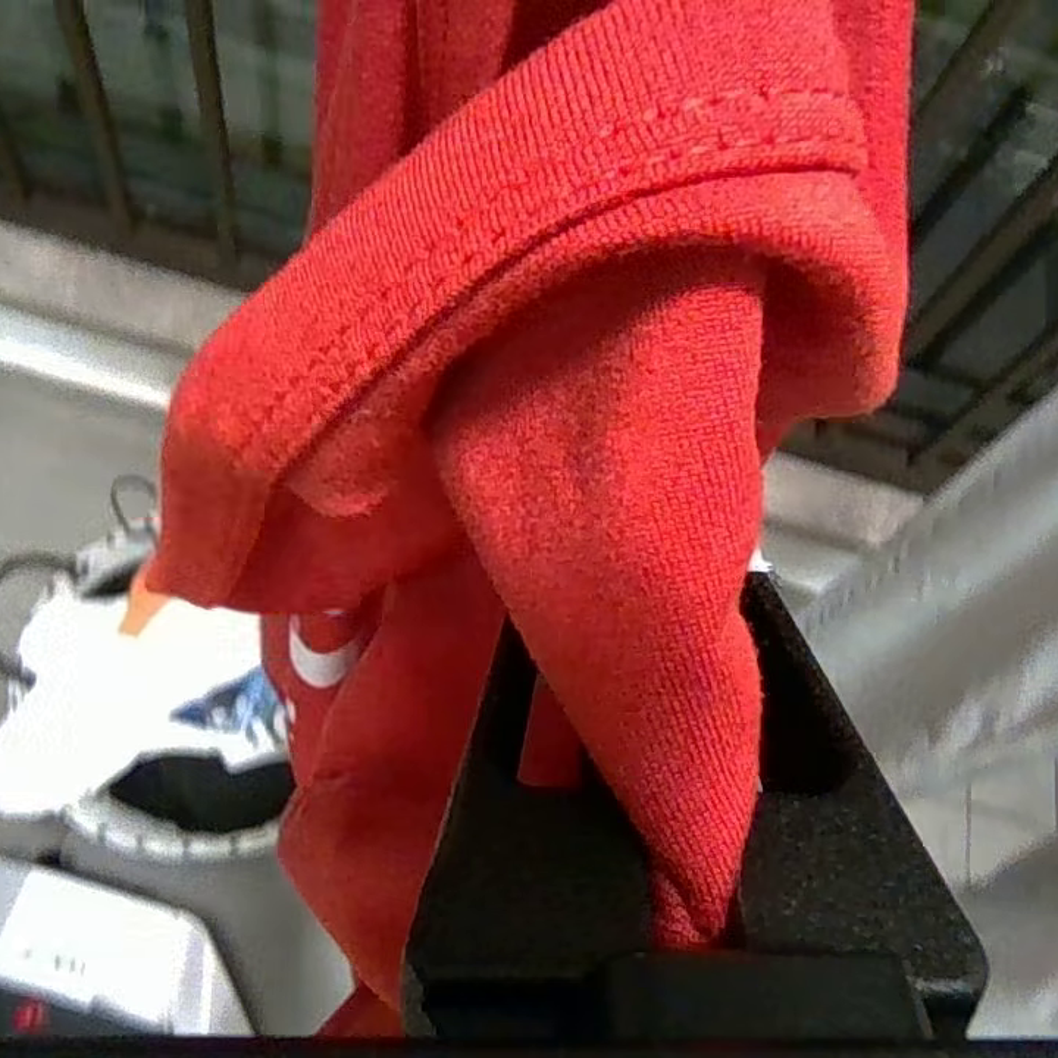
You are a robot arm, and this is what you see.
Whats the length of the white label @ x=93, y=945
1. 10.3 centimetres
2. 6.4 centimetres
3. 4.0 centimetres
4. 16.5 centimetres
4.
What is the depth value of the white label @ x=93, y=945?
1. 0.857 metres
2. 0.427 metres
1.
